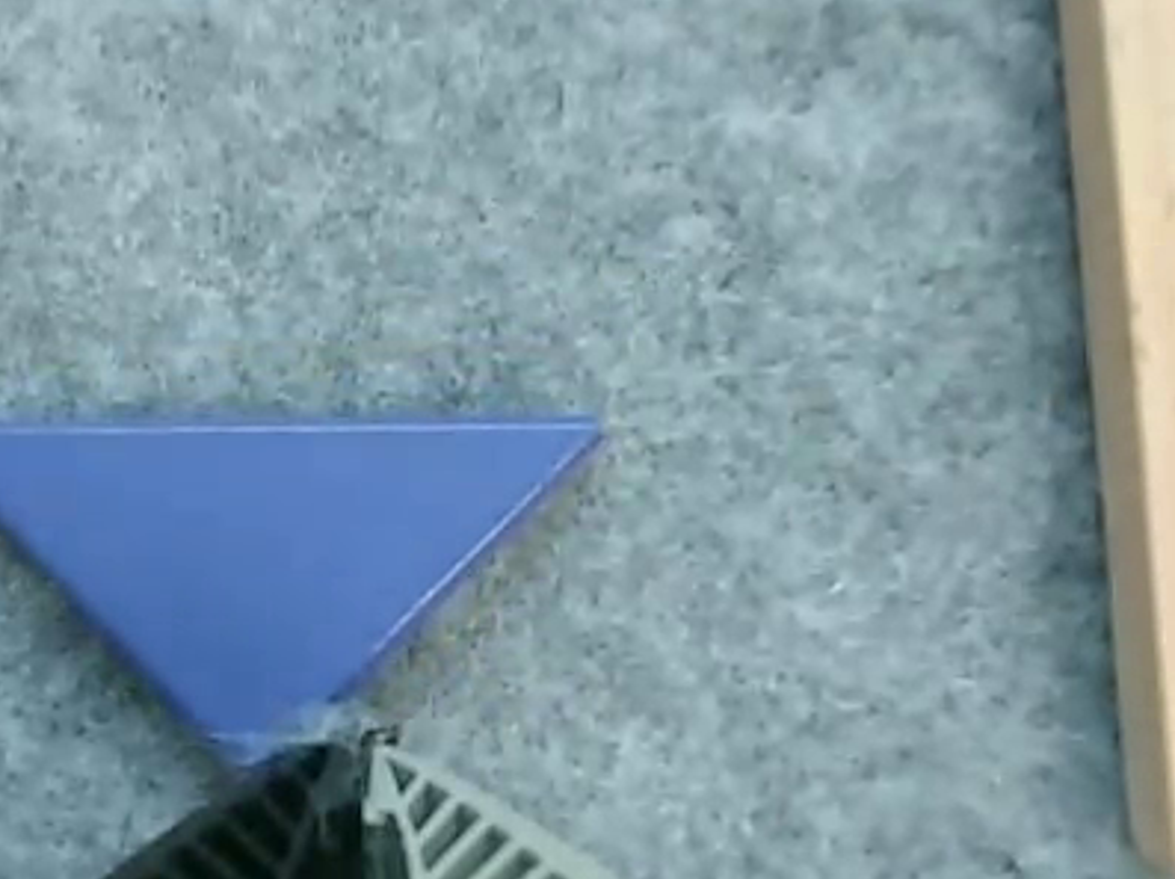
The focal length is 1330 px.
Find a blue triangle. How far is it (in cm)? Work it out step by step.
Position in the image: (261, 549)
Edges: (260, 420), (262, 752)
Size in the image = √((262 - 260)² + (752 - 420)²) = 332 px
Real size ≈ 3.0 cm
Depth = focal length · real size / size in the image = 1330 · 3.0 / 332 = 12.0 cm
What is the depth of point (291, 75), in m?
0.13
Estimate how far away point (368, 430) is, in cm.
12.2
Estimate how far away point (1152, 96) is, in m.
0.12
